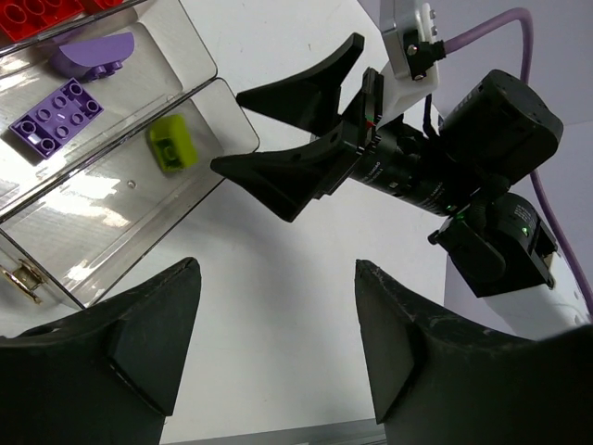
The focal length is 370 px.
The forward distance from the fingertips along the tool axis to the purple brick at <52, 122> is 15.1 cm.
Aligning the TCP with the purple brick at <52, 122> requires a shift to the left.
